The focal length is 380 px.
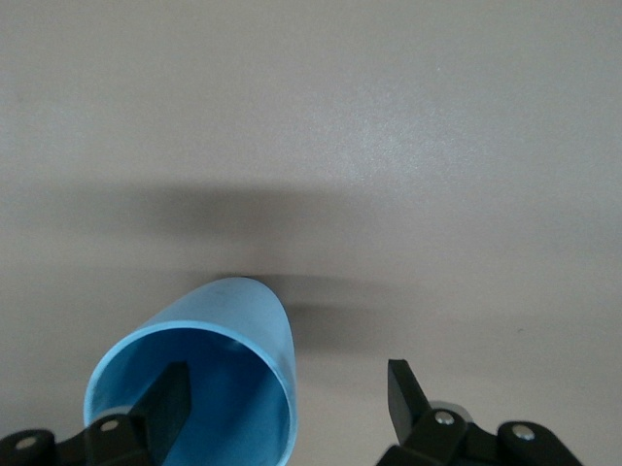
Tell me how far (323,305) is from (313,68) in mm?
141

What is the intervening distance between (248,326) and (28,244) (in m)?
0.179

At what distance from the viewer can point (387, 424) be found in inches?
9.83

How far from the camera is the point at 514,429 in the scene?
100 millimetres

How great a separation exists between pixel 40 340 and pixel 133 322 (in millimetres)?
64

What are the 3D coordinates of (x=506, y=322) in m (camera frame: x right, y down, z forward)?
(0.122, 0.056, 0.237)

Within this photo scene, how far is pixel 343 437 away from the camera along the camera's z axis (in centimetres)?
25.2

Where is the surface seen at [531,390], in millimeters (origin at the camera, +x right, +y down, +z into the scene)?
(143, 103, 244)

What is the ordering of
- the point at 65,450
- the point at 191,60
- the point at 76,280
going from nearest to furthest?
the point at 65,450 → the point at 191,60 → the point at 76,280

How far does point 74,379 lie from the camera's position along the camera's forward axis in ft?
0.809

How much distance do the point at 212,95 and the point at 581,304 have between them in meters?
0.259

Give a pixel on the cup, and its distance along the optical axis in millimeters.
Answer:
[238,330], 133 millimeters

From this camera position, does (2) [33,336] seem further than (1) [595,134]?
Yes

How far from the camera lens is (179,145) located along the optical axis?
22.1cm

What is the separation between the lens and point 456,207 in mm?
225

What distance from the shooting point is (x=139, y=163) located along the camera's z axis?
0.223 metres

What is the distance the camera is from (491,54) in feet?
0.690

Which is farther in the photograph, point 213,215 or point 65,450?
point 213,215
